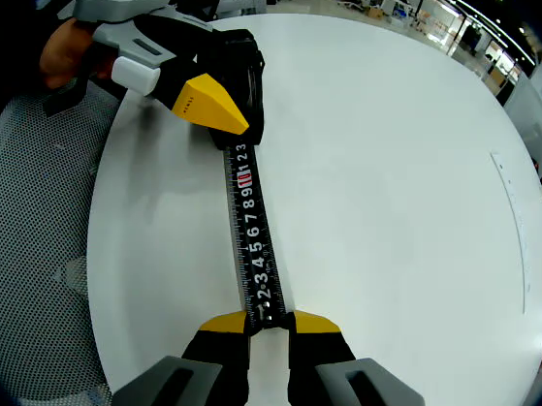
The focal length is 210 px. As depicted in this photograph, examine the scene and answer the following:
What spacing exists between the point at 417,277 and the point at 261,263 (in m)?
0.13

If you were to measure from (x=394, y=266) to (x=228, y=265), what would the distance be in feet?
0.41

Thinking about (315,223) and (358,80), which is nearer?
(315,223)

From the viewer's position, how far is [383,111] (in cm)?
19.3

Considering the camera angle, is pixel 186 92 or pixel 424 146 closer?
pixel 186 92

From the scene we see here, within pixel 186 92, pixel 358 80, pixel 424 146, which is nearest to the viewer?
pixel 186 92

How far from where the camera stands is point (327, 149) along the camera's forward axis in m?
0.17

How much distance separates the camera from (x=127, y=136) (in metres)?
0.18

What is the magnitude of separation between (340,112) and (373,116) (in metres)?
0.04

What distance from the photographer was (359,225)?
0.14m

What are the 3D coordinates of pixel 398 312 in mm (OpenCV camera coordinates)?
(99, 84, 120)

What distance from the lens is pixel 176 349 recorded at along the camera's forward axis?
109 millimetres

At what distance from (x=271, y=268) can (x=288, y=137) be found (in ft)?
0.37

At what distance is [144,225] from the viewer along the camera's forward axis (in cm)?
14.2

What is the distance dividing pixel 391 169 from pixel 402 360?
0.563 ft

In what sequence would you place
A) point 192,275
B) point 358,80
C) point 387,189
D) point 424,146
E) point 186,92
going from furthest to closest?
point 358,80, point 424,146, point 387,189, point 192,275, point 186,92

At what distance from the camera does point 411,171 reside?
166 mm

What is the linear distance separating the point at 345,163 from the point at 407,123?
0.12 m

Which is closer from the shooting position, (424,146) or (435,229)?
(435,229)

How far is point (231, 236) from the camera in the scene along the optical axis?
135 millimetres

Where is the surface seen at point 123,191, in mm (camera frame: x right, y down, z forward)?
(-134, -12, 153)

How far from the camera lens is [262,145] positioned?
0.553 ft

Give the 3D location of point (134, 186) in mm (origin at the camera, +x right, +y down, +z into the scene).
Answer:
(-122, -16, 155)
